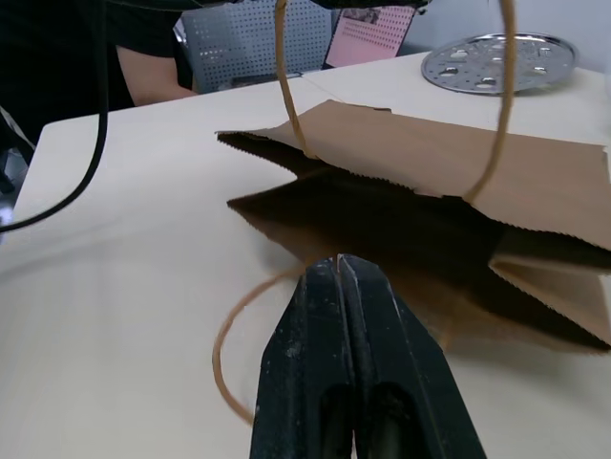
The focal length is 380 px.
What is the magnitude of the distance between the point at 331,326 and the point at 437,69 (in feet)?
2.15

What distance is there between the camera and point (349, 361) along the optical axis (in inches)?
2.41

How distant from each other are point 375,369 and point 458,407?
14 mm

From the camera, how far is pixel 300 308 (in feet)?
0.23

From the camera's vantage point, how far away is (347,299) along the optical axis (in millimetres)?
75

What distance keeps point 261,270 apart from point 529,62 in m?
0.55

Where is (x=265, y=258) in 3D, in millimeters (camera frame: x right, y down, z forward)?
(-27, 20, 270)

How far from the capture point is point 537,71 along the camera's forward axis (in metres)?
0.53

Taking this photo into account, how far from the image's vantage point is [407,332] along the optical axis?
6.7cm

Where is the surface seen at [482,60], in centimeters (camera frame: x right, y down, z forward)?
(29.1, -27.5, 60.3)

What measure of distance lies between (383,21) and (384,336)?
1.06 metres

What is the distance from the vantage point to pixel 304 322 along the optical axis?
6.7cm

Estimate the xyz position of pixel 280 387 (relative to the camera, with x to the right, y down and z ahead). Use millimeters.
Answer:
(-4, 25, 59)

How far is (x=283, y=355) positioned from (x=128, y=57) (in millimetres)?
833

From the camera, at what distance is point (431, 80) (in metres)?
0.58

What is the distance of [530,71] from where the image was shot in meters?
0.54

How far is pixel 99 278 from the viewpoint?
27.1cm
